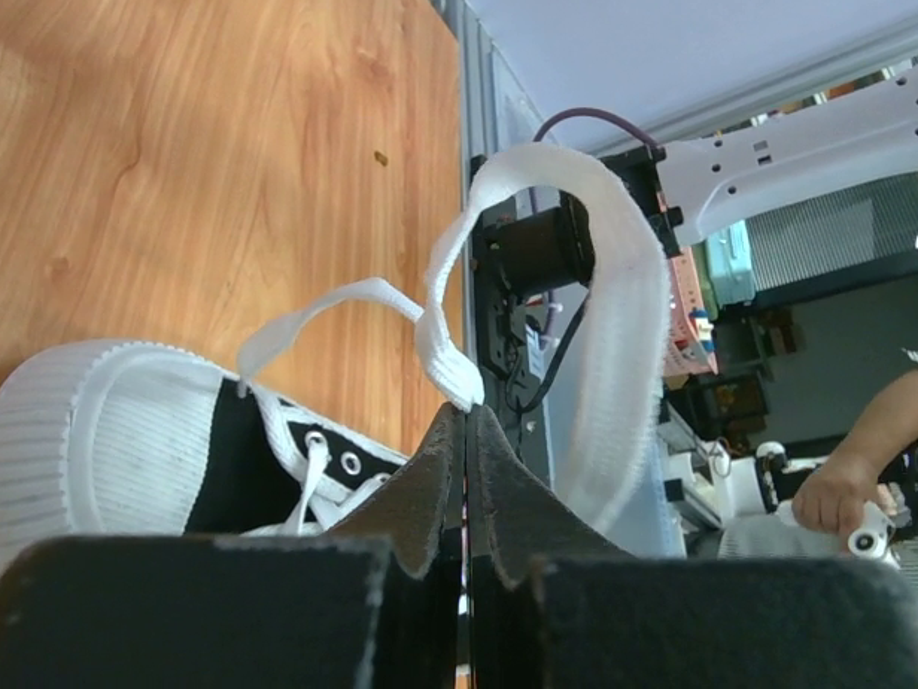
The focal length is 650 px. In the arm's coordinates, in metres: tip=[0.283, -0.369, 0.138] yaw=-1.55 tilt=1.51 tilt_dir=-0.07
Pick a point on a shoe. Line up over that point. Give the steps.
Shoe: pixel (128, 446)
Going straight down, the gripper lands at: (215, 482)
Error right in the picture ≈ -0.030 m
Error up in the picture ≈ 0.001 m
Picture right, in the arm's axes = (cos(yaw), sin(yaw)) = (cos(-1.55), sin(-1.55)) = (0.021, -1.000)
Picture up, in the arm's axes = (-sin(yaw), cos(yaw)) = (1.000, 0.021)
Move = error right × picture right + error up × picture up = -0.030 × (0.021, -1.000) + 0.001 × (1.000, 0.021) = (0.000, 0.030) m
Goal = tip + move = (0.283, -0.369) + (0.000, 0.030) = (0.283, -0.339) m
Distance to move = √(0.000² + 0.030²) = 0.030 m
Lined up before moving (within 0.02 m)? 0.030 ≥ 0.02, so no
